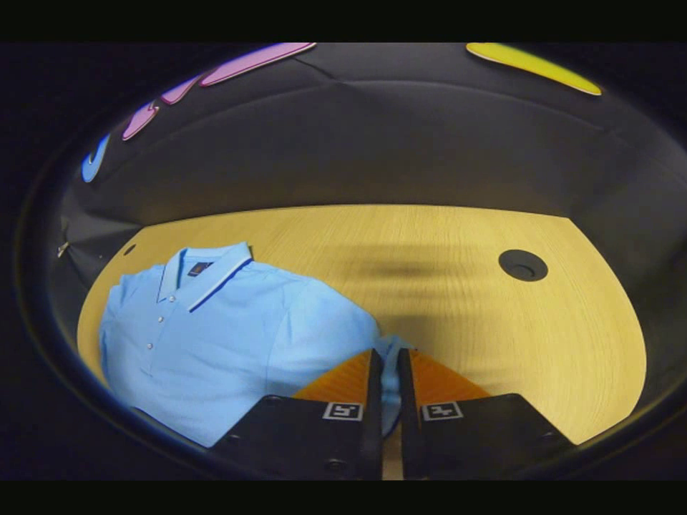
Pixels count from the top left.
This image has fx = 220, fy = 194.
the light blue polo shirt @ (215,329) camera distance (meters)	0.17
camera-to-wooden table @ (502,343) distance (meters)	0.12
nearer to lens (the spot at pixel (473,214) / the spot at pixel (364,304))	spot at pixel (364,304)
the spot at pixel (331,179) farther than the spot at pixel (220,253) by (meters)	0.05
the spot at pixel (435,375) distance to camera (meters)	0.09
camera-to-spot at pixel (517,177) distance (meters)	0.22
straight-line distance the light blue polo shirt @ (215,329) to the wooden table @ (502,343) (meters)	0.26
